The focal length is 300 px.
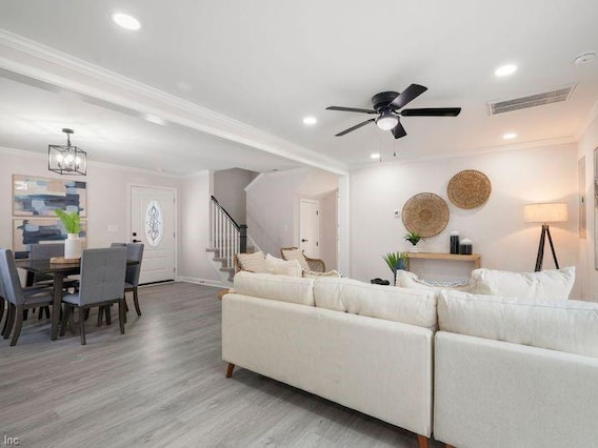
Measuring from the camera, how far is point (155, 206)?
7101mm

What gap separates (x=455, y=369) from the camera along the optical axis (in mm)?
1566

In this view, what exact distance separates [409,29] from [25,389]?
401cm

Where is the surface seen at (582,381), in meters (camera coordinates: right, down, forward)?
(1.25, 0.69, 1.28)

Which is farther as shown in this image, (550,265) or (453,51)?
(550,265)

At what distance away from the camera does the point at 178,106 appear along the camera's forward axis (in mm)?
3202

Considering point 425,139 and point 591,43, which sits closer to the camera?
point 591,43

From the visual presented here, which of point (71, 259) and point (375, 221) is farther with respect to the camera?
point (375, 221)

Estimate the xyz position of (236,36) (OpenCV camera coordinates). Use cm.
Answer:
(-44, -134, 215)

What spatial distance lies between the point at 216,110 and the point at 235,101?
37 centimetres

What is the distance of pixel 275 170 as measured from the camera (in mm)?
7066

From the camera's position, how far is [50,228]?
5504 mm

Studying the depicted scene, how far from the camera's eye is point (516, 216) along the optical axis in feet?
15.1

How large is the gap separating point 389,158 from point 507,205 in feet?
6.91

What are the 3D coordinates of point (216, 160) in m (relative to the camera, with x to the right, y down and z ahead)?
(-1.61, -1.25, 5.91)

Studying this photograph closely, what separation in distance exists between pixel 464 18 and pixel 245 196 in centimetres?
666

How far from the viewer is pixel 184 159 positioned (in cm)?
583

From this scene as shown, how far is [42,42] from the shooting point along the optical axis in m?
2.26

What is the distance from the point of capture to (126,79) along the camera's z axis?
9.01 feet

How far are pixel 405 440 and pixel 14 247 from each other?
643cm

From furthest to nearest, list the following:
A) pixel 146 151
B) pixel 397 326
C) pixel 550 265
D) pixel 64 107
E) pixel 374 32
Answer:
pixel 146 151, pixel 550 265, pixel 64 107, pixel 374 32, pixel 397 326

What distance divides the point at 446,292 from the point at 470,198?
3875 mm

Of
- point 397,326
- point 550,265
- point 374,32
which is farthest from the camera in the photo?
point 550,265
